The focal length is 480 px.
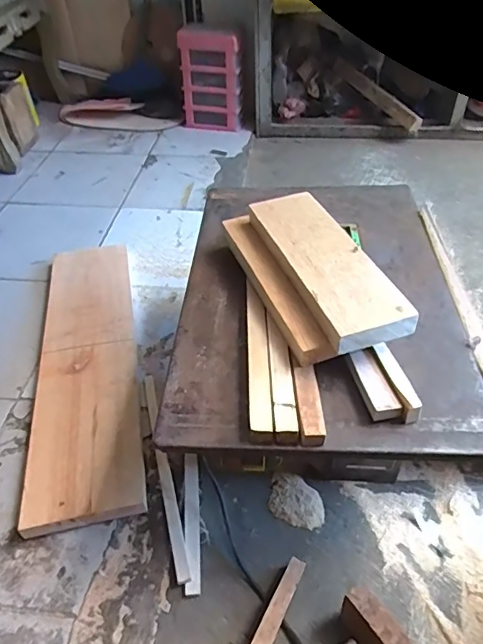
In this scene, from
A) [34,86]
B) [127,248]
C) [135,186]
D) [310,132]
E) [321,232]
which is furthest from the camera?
[34,86]

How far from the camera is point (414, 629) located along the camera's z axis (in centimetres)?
55.1

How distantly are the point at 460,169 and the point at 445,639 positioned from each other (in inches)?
45.16

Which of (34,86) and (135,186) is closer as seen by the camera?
(135,186)

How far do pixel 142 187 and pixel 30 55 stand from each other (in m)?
0.740

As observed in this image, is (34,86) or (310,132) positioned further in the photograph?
(34,86)

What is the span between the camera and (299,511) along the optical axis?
64.9 cm

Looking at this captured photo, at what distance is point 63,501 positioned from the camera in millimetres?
626

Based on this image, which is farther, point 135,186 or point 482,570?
point 135,186

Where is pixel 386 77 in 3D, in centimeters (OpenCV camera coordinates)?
(43.8, -73.7, 145.8)

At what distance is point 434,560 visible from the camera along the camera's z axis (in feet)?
1.981

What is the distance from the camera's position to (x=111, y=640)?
0.555 meters

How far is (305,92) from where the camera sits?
142.9 cm

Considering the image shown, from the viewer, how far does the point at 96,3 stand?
4.850ft

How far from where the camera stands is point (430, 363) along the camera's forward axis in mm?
525

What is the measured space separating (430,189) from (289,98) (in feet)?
1.661

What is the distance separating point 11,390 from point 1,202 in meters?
0.653

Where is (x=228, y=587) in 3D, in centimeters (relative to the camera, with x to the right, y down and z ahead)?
(-1.6, 32.7, 59.7)

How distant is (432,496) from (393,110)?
1.148 m

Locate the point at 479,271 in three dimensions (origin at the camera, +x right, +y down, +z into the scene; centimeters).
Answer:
(48.8, -10.4, 99.2)

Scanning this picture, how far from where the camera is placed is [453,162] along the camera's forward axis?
1.337 meters

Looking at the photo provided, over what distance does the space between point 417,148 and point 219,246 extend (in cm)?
96.4

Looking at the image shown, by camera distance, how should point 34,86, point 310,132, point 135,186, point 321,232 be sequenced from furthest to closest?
1. point 34,86
2. point 310,132
3. point 135,186
4. point 321,232
